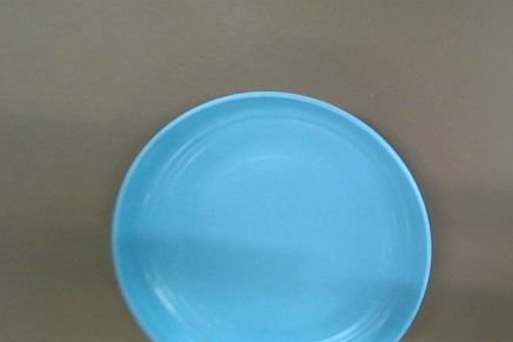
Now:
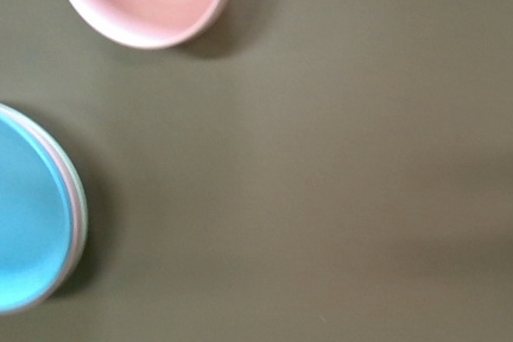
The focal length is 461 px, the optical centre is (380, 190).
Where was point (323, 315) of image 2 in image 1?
out of view
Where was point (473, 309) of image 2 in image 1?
out of view
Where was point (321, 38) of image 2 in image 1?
out of view
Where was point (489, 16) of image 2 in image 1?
[159, 2]
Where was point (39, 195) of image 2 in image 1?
out of view
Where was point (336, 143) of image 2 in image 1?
out of view
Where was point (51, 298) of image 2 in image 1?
out of view
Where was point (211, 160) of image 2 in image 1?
out of view
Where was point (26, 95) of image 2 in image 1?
out of view
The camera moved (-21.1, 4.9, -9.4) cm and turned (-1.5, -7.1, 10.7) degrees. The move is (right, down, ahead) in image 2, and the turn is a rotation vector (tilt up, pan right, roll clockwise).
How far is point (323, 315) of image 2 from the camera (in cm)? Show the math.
Match in image 1: out of view, so can't triangulate
Estimated depth ≈ 45.5 cm
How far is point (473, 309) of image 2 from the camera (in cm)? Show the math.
Match in image 1: out of view, so can't triangulate
Estimated depth ≈ 44.3 cm
